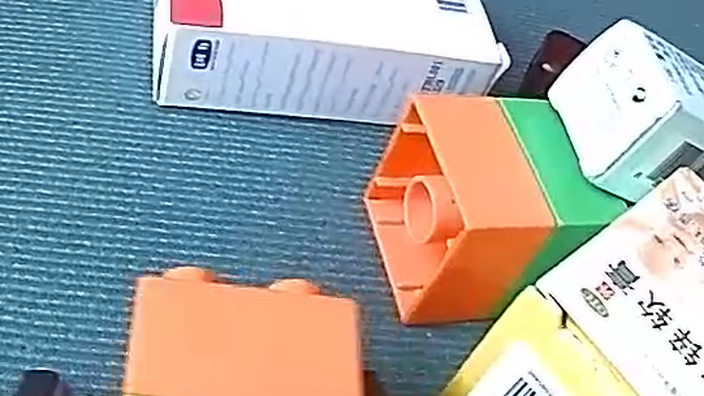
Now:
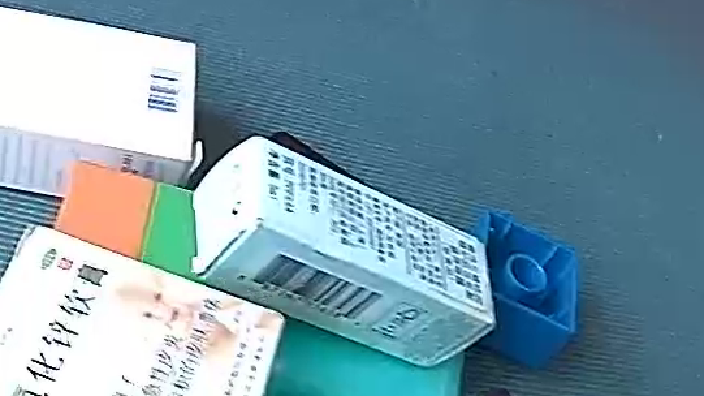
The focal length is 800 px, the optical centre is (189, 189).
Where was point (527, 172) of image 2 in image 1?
out of view
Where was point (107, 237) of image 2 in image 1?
[482, 148]
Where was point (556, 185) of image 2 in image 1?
out of view
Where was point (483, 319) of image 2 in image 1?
out of view
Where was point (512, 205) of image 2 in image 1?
out of view
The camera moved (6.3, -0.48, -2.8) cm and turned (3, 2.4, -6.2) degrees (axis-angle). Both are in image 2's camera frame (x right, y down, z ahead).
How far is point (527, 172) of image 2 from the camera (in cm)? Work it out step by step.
Same point in image 1: out of view, so can't triangulate
Estimated depth ≈ 26.3 cm
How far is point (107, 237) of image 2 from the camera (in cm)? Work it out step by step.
Same point in image 1: (482, 148)
Lens distortion: too large to triangulate
Estimated depth ≈ 16.4 cm
